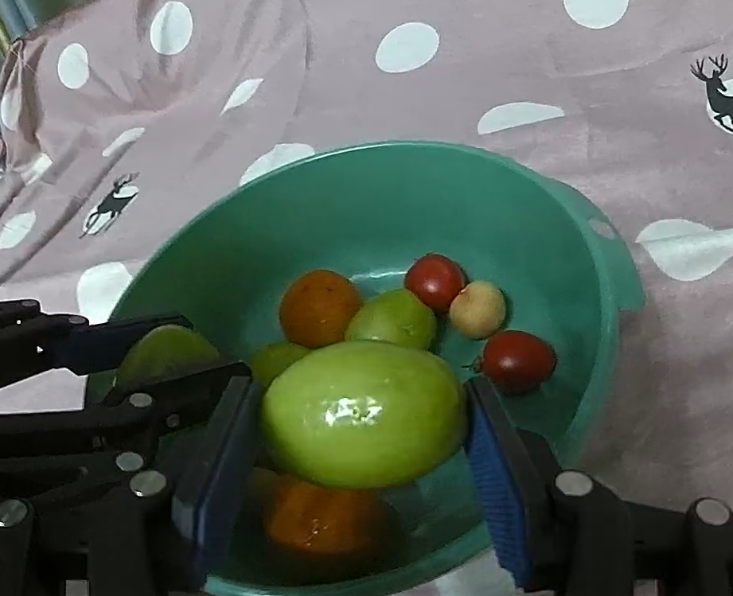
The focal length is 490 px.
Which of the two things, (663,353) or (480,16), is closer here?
(663,353)

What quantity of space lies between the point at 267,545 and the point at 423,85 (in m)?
0.40

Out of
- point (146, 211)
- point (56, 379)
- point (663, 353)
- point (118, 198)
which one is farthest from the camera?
point (118, 198)

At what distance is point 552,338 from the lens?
0.20 m

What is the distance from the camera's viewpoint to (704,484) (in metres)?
0.15

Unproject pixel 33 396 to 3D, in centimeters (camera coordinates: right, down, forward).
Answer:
(-24.9, 7.8, 30.0)

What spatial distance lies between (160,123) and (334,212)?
45.0cm

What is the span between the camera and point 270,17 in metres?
0.51

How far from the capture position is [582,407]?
0.380 feet

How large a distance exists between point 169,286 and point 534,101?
0.31m

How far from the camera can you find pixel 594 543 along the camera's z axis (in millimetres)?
61

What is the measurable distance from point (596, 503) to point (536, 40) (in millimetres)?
449

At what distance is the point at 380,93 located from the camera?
0.43 metres

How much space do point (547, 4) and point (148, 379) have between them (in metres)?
0.47

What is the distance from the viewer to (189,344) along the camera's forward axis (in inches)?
6.66

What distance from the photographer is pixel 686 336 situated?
7.79 inches

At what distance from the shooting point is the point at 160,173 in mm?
467

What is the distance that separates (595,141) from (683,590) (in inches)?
11.99

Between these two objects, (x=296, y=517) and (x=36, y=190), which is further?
(x=36, y=190)

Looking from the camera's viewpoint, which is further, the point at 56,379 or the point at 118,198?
the point at 118,198

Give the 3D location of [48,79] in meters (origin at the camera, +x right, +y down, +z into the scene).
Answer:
(-0.500, -0.333, 0.586)

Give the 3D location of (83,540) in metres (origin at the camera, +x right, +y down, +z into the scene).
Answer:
(-0.047, 0.041, 0.064)

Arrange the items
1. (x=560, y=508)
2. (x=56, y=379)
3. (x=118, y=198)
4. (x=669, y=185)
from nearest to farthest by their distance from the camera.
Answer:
1. (x=560, y=508)
2. (x=669, y=185)
3. (x=56, y=379)
4. (x=118, y=198)
